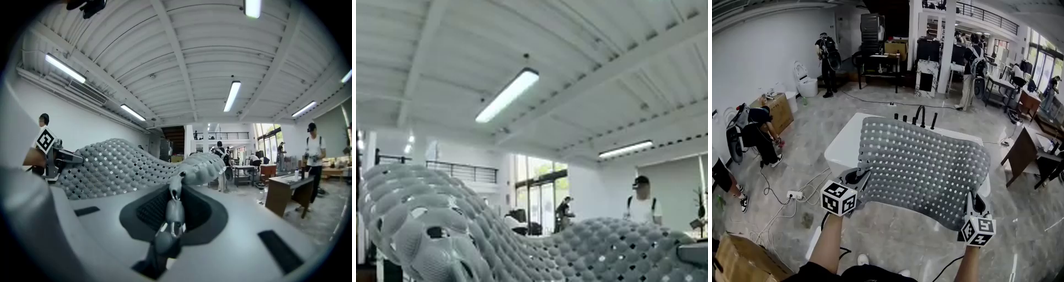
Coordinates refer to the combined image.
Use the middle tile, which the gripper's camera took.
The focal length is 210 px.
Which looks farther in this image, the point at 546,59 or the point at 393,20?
the point at 546,59

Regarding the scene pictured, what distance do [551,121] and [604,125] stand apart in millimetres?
1017

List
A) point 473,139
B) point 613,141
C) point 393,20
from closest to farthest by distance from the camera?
point 393,20
point 473,139
point 613,141

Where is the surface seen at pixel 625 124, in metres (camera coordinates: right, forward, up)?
(1.746, 4.009, 0.352)

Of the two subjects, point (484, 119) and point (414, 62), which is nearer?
point (414, 62)

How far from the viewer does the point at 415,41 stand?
6.005 feet

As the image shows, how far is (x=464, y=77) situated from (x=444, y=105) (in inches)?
28.11

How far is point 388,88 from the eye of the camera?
7.754 feet

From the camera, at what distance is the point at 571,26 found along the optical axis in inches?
77.48

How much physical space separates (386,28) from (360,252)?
3.04 meters

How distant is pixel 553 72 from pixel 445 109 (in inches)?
65.28

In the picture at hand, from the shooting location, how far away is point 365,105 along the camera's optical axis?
2522mm

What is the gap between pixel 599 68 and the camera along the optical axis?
8.273ft

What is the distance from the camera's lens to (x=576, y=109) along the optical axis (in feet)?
11.30

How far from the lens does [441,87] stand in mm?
2582

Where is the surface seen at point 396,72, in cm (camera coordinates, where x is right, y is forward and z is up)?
(-149.5, 214.0, 89.4)

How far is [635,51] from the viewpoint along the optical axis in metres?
2.20

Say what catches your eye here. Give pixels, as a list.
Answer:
- bumpy sheet (582,266)
